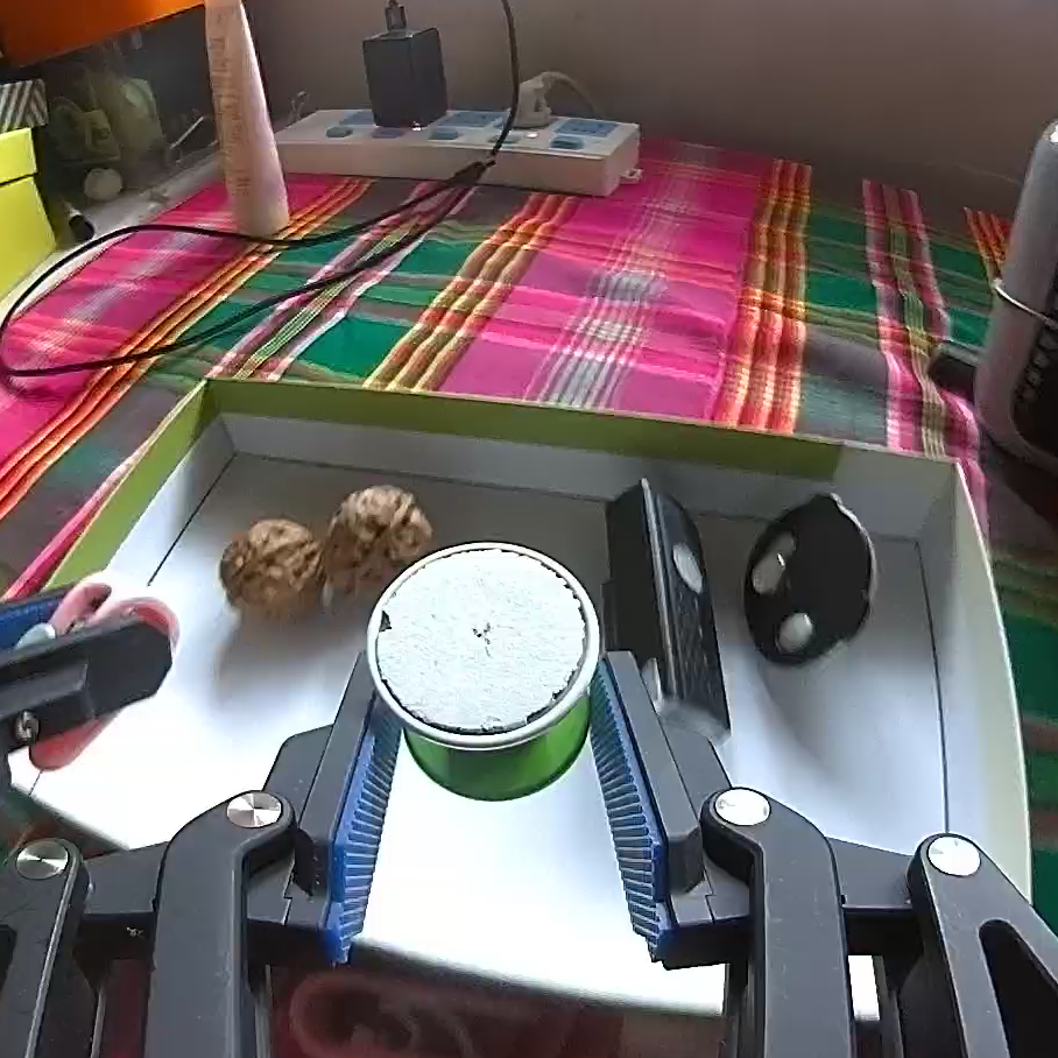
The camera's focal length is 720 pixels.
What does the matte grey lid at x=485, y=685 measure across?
approximately 3.1 centimetres
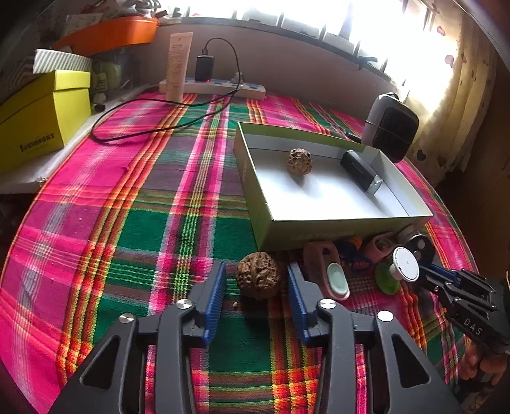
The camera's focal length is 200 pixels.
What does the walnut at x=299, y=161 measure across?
approximately 2.9 centimetres
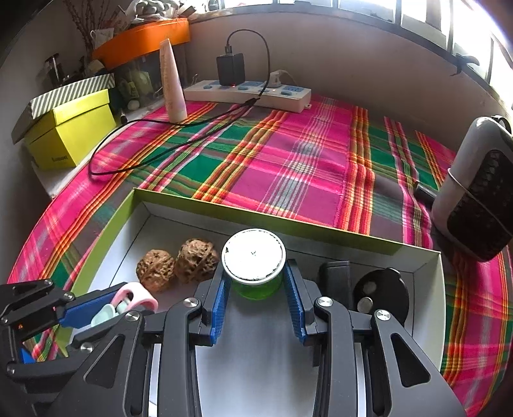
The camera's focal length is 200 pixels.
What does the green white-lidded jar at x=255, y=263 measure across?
approximately 3.2 centimetres
